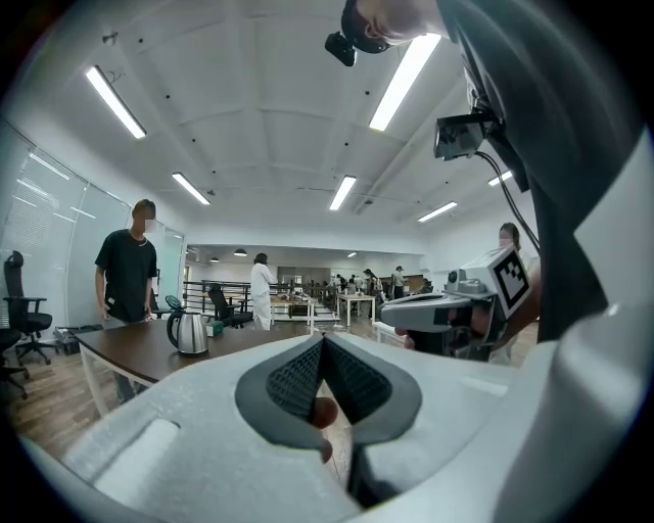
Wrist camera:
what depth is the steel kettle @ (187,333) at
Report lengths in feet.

1.8 ft.

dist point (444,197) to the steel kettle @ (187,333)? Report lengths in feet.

18.3 ft.

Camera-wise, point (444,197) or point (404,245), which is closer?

Point (444,197).

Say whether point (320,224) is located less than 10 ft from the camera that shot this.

No.

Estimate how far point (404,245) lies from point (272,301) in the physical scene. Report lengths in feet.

15.5 ft.

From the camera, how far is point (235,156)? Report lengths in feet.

9.4 ft.

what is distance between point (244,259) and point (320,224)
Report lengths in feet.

11.1 ft.

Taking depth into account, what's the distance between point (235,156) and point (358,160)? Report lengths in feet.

9.1 ft.

